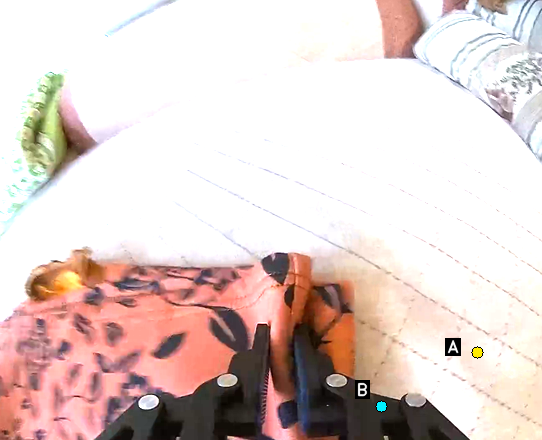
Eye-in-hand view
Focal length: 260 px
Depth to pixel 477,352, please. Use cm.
11.1
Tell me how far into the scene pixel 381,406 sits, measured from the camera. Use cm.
6.1
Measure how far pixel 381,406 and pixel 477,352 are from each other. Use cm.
11.5
